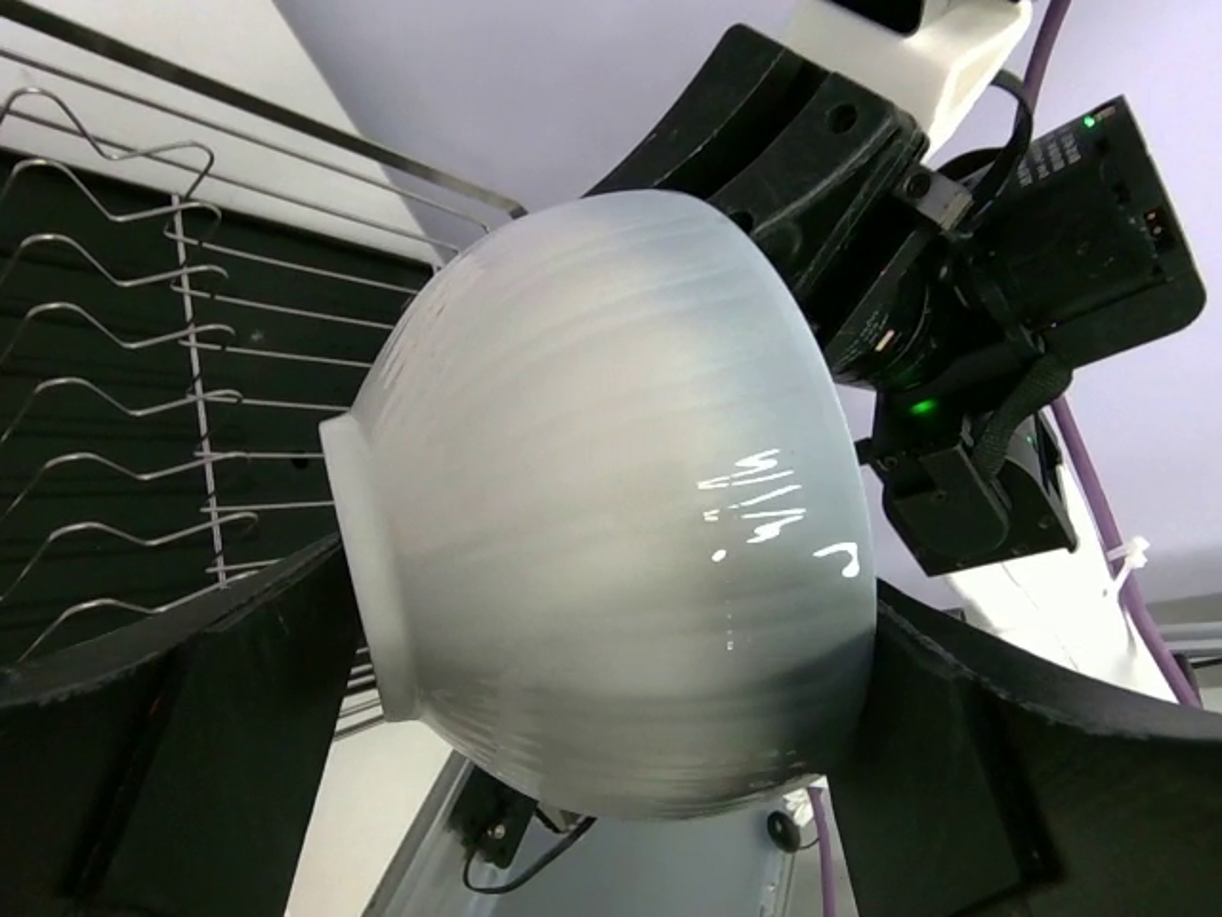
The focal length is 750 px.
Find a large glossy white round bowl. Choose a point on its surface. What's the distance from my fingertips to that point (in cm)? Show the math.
Where the fingertips would meet: at (578, 552), depth ~ 14.9 cm
Large glossy white round bowl: at (592, 467), depth ~ 9.4 cm
Ahead = object depth - fingertip depth = 9.4 - 14.9 = -5.5 cm
Right of the fingertips ~ 0.4 cm
Down from the fingertips ~ -1.7 cm
Total distance = sqrt(ahead**2 + right**2 + down**2) = sqrt((-5.5)**2 + 0.4**2 + (-1.7)**2) = 5.8 cm
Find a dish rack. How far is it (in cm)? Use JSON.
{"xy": [184, 333], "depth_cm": 38.3}
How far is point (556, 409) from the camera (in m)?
0.096
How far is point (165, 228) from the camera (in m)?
0.401
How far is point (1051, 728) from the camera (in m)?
0.060
